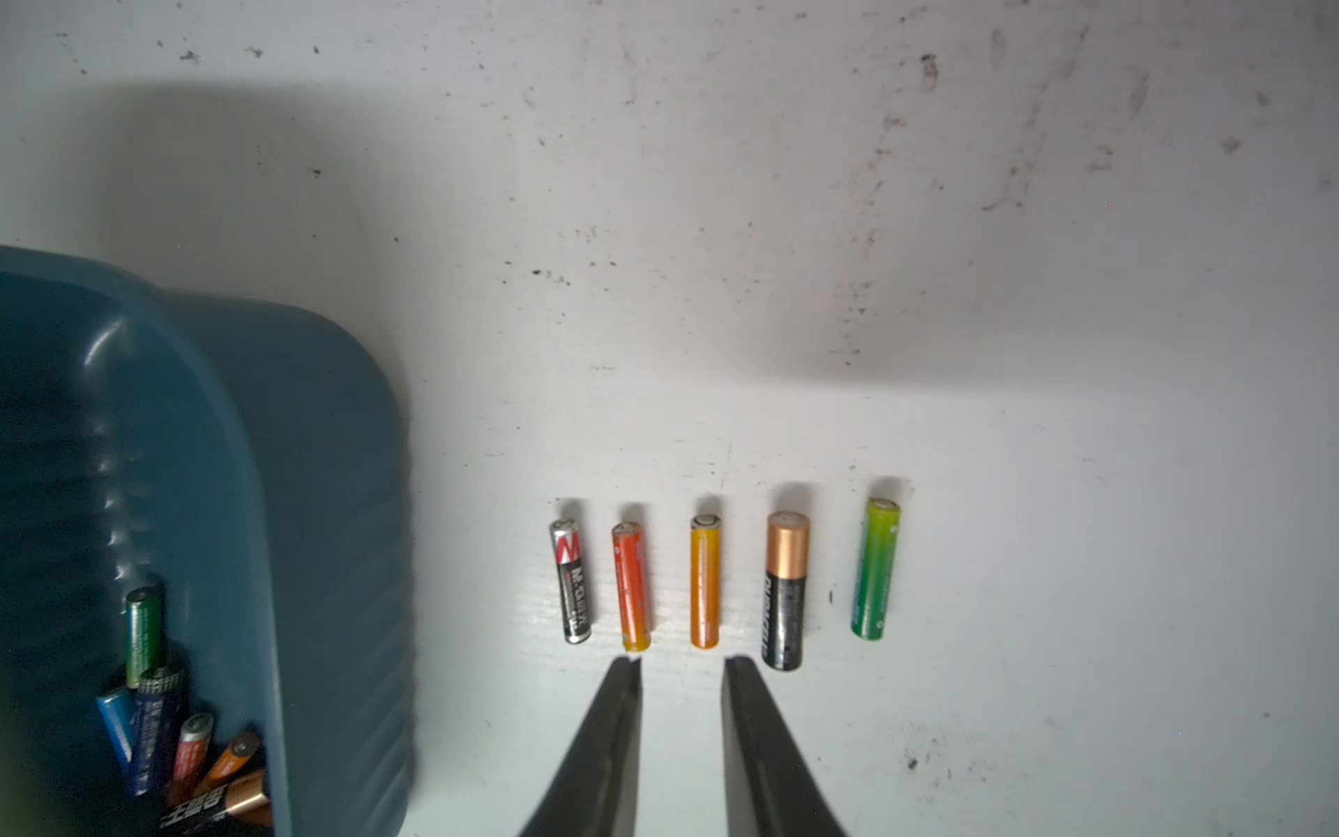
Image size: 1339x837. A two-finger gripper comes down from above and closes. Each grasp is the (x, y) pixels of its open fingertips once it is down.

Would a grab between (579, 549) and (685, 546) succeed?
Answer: No

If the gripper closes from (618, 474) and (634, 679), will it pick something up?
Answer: Yes

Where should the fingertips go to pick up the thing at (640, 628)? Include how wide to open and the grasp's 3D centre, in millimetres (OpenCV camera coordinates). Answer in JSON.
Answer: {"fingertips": [[626, 464], [640, 687]], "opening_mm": 81, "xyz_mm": [-12, 55, 169]}

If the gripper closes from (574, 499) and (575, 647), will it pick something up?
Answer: Yes

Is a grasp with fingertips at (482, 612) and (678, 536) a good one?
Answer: No

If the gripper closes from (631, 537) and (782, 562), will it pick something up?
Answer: No

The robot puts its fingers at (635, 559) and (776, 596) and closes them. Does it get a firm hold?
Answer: No

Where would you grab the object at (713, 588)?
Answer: [[698, 451], [713, 691]]

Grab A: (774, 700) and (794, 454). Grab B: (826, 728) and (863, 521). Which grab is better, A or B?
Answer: A

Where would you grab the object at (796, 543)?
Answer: [[733, 578], [833, 589]]

